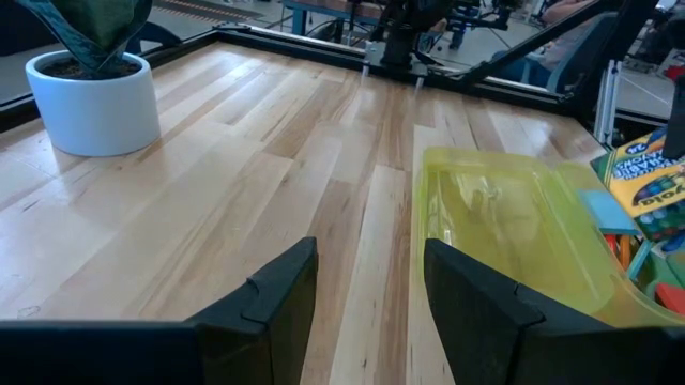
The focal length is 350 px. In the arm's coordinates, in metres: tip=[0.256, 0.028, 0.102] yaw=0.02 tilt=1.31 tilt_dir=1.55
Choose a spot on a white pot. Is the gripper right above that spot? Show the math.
White pot: at (99, 112)
Spot straight below the gripper: below the picture
Error right in the picture: about -0.221 m
Error up in the picture: about 0.213 m
Picture right, in the arm's axes = (cos(yaw), sin(yaw)) = (cos(0.02), sin(0.02)) = (1.000, 0.020)
Picture up, in the arm's axes = (-sin(yaw), cos(yaw)) = (-0.020, 1.000)
Move = error right * picture right + error up * picture up = -0.221 * (1.000, 0.020) + 0.213 * (-0.020, 1.000) = (-0.225, 0.209) m
Target = tip + move = (0.256, 0.028) + (-0.225, 0.209) = (0.031, 0.237) m
Length of the move = sqrt((-0.225)^2 + 0.209^2) = 0.307 m
Lined up (within 0.02 m)? 0.307 >= 0.02, so no
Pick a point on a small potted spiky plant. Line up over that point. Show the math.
Small potted spiky plant: at (89, 79)
Spot straight below the gripper: below the picture
Error right in the picture: about -0.231 m
Error up in the picture: about 0.229 m
Picture right, in the arm's axes = (cos(yaw), sin(yaw)) = (cos(0.02), sin(0.02)) = (1.000, 0.020)
Picture up, in the arm's axes = (-sin(yaw), cos(yaw)) = (-0.020, 1.000)
Move = error right * picture right + error up * picture up = -0.231 * (1.000, 0.020) + 0.229 * (-0.020, 1.000) = (-0.236, 0.224) m
Target = tip + move = (0.256, 0.028) + (-0.236, 0.224) = (0.020, 0.252) m
Length of the move = sqrt((-0.236)^2 + 0.224^2) = 0.325 m
Already lined up (within 0.02 m)? 0.325 >= 0.02, so no
